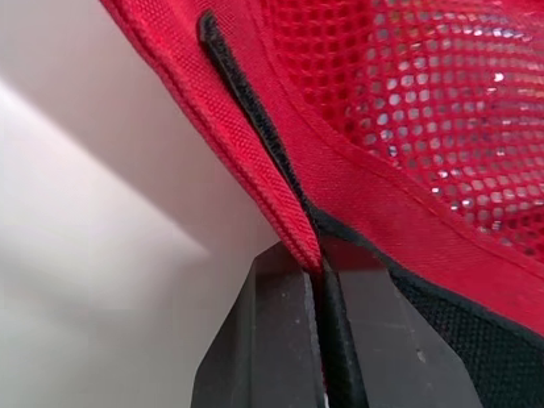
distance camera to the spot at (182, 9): 0.08 m
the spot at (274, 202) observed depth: 0.08 m
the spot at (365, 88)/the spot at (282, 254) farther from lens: the spot at (365, 88)
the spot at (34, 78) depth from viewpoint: 0.09 m
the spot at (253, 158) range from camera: 0.08 m
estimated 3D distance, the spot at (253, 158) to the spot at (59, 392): 0.05 m
